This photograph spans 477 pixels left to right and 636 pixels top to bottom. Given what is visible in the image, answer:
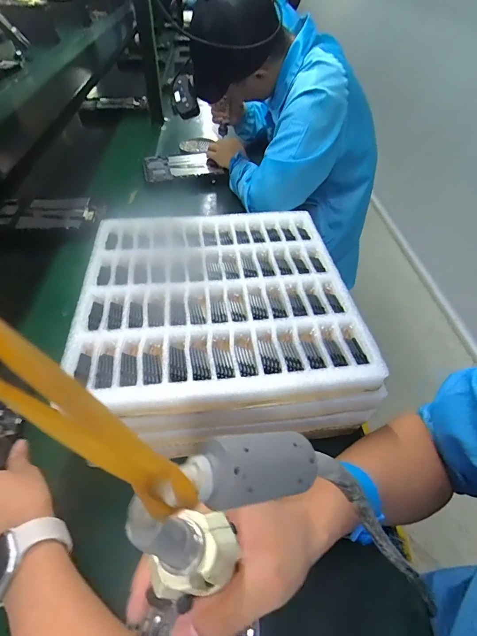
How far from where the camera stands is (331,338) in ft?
1.332

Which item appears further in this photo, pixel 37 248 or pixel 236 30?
pixel 37 248

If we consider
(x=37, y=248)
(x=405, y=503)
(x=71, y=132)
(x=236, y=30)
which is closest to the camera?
(x=405, y=503)

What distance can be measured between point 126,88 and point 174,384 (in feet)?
6.010

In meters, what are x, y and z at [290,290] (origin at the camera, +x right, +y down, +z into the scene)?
(0.070, -0.036, 0.461)

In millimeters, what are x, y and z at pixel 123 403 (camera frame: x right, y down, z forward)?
(-113, 84, 340)

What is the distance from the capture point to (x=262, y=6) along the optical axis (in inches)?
22.86

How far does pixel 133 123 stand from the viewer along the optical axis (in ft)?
3.981

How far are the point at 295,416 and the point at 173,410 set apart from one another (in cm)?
13.8

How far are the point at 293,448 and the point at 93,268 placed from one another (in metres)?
0.436

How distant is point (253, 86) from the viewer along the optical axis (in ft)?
2.370

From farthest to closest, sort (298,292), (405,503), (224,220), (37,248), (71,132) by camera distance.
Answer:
(71,132), (37,248), (224,220), (298,292), (405,503)

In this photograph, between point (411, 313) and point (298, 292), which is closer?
point (298, 292)

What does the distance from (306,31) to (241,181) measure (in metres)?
0.304

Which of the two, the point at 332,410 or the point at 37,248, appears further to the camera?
the point at 37,248

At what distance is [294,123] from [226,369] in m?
0.577

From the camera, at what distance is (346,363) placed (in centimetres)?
37.5

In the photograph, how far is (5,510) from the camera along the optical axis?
34.4 cm

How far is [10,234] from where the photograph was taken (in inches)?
28.03

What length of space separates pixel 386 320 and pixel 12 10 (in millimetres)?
2295

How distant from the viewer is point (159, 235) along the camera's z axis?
527mm

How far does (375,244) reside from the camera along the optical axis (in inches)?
56.58

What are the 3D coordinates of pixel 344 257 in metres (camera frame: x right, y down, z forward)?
(0.297, -0.169, 0.967)
